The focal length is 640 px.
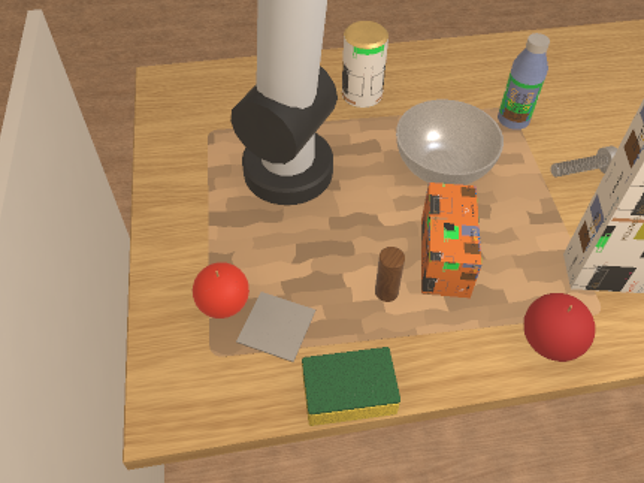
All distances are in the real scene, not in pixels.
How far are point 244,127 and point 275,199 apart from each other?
11.6 cm

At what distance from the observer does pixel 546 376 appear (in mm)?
737

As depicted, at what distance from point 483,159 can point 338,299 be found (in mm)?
307

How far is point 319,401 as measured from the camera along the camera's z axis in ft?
2.227

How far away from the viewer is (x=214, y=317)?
2.481 ft

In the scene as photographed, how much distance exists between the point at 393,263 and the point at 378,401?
0.154 meters

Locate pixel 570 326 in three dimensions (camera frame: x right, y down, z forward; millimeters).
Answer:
(270, 92, 696)

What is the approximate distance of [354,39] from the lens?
91.0cm

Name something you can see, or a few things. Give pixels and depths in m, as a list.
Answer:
- tile (277, 326): 0.770 m
- cylinder (389, 274): 0.742 m
- bolt (586, 163): 0.896 m
- sponge (350, 386): 0.688 m

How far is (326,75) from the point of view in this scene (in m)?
0.807

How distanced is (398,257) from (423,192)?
7.58 inches

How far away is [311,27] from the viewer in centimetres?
67.5

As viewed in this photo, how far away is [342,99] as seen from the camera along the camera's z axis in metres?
1.014

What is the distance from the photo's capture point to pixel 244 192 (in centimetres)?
89.7

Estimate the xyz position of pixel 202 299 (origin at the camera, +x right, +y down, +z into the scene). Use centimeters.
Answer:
(-13.7, 6.7, 73.9)
